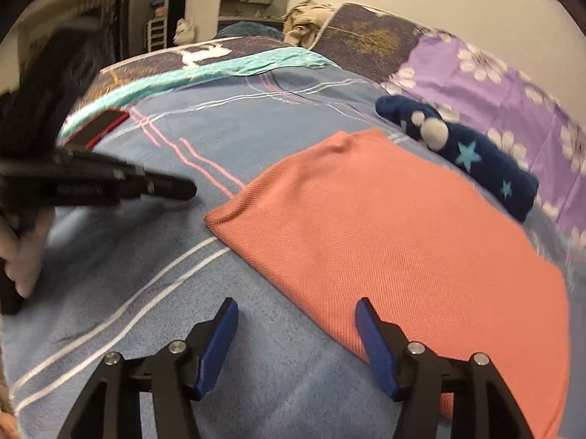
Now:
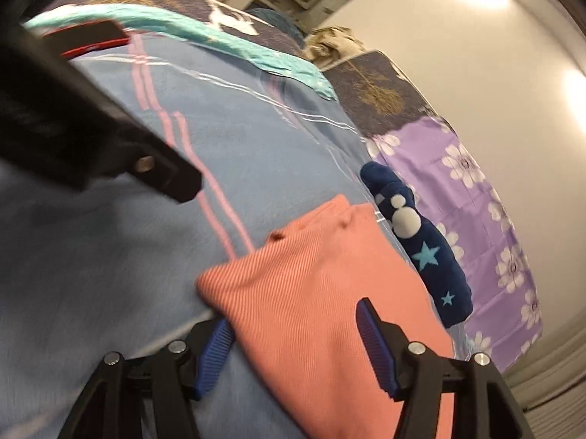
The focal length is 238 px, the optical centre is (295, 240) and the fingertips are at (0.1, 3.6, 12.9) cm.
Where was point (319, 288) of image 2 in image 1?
[308, 196]
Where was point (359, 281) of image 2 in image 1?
[368, 187]
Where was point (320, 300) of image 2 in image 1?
[314, 205]
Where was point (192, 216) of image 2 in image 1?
[202, 188]
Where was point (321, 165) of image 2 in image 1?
[321, 118]
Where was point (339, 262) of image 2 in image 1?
[333, 175]
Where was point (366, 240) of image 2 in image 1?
[374, 156]
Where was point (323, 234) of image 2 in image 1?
[304, 159]
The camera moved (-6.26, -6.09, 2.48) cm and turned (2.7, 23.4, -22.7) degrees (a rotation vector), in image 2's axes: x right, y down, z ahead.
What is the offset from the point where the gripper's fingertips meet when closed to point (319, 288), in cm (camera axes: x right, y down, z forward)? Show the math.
In image 1: (308, 196)
Lens distortion: small
Corrected for the turn = (308, 196) rotated by (-2.7, -23.4, 22.7) degrees = (225, 195)
Shift in x = 225 − 319 = -94 px
Pixels from centre = 225 − 295 = -70 px
Depth = (focal length × move right − pixels from centre × move ahead) ÷ shift = (238 × (-6.26) − (-70) × 2.48) ÷ (-94) = (-1489.88 − (-173.6)) ÷ (-94) = -1316.28 ÷ (-94) = 14.0 cm
Right of the camera = (x − centre x) × depth ÷ focal length = (319 − 295) × 14.0 ÷ 238 = 1.4 cm
Down from the camera = (y − centre y) × depth ÷ focal length = (288 − 240) × 14.0 ÷ 238 = 2.8 cm
Offset = (right, down, depth) − fingertips = (1.4, 2.8, 14.0) − (0.1, 3.6, 12.9) = (1.3, -0.8, 1.1) cm
If I closed now, would that point be between the fingertips? maybe
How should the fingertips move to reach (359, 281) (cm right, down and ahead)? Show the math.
In image 1: (368, 187)
Lens distortion: small
Corrected for the turn = (368, 187) rotated by (-2.7, -23.4, 22.7) degrees = (282, 213)
Shift in x = 282 − 359 = -77 px
Pixels from centre = 282 − 295 = -13 px
Depth = (focal length × move right − pixels from centre × move ahead) ÷ shift = (238 × (-6.26) − (-13) × 2.48) ÷ (-77) = (-1489.88 − (-32.24)) ÷ (-77) = -1457.64 ÷ (-77) = 18.9 cm
Right of the camera ≈ 5.3 cm
Down from the camera ≈ 3.4 cm
Offset = (right, down, depth) − fingertips = (5.3, 3.4, 18.9) − (0.1, 3.6, 12.9) = (5.2, -0.2, 6.0) cm
If I closed now, would that point be between the fingertips? no
